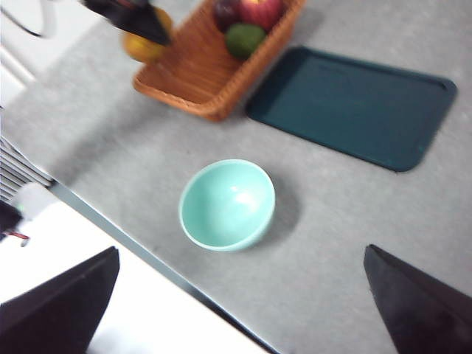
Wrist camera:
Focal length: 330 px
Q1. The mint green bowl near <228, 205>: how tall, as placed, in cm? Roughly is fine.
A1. 6 cm

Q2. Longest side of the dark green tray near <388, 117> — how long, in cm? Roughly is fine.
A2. 26 cm

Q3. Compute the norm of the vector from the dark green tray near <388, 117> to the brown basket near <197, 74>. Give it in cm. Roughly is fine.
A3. 33 cm

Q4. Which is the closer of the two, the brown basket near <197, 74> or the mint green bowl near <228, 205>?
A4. the mint green bowl

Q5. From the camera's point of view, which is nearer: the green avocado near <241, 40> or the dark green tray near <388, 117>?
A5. the dark green tray

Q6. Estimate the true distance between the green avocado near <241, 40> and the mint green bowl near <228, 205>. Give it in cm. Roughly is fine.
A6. 28 cm

